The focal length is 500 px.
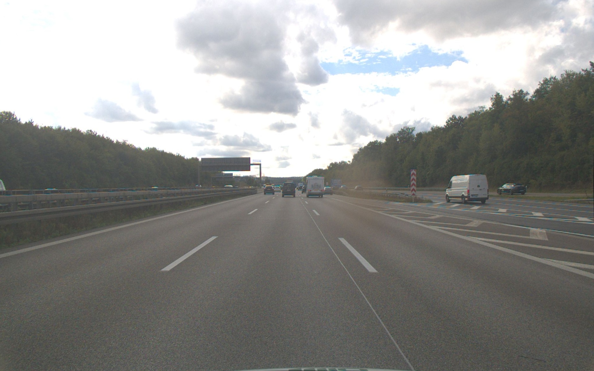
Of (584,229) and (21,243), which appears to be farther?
(584,229)

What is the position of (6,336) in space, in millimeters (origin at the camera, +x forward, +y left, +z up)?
(5126, 3027, -1504)

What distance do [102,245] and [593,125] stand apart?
74684mm

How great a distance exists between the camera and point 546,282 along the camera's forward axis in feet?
26.6

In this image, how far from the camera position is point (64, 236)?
1441cm

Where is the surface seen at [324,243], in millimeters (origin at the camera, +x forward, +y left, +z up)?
(13153, -596, -1543)

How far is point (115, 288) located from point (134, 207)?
17.9 metres

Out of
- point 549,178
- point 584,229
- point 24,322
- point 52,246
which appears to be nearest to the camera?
point 24,322

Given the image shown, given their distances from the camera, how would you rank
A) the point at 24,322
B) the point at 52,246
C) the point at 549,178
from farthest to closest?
the point at 549,178, the point at 52,246, the point at 24,322

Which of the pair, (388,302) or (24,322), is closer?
(24,322)

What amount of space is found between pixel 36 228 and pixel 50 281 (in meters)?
7.96

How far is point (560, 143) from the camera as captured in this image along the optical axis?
73.7 metres

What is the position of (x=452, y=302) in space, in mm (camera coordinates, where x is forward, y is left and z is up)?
(6651, -2002, -1520)

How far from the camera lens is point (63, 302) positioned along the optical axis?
644cm

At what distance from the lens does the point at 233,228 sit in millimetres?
17682

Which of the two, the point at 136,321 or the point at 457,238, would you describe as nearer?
the point at 136,321

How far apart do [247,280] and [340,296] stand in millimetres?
1862

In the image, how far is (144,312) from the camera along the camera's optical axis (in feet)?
19.6

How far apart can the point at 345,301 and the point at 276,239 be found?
25.2 feet

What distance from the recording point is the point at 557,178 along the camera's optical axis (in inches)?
2670

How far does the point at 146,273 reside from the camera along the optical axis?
875cm

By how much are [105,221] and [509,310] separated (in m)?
17.4

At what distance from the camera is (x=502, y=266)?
970 cm
